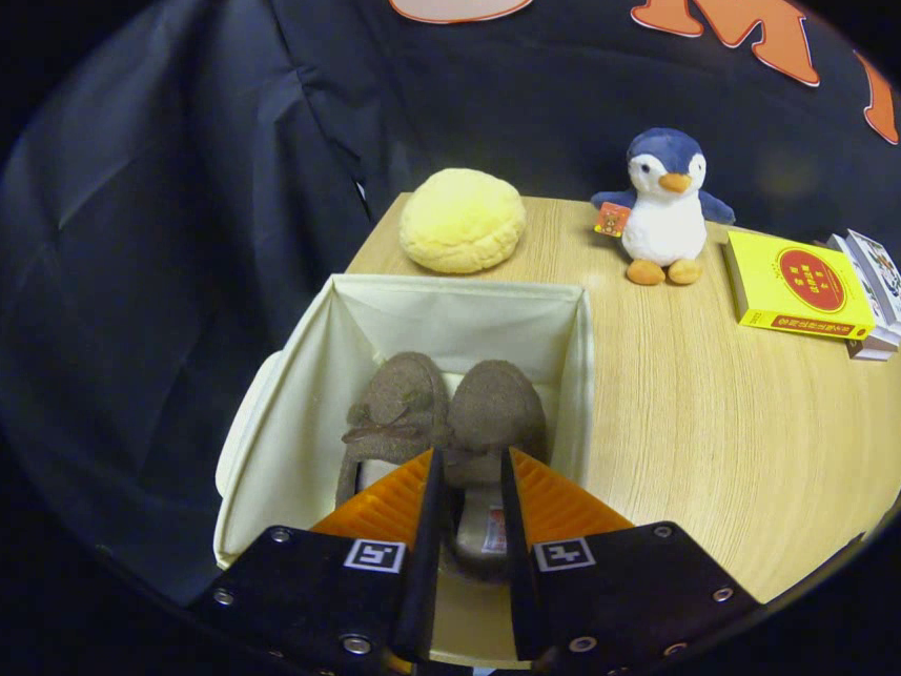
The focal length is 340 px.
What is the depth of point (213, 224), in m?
0.51
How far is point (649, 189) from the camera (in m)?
0.34
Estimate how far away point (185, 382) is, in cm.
47.4
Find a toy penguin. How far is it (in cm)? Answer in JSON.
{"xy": [667, 207], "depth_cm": 35.2}
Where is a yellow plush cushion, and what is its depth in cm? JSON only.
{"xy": [463, 220], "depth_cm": 38.5}
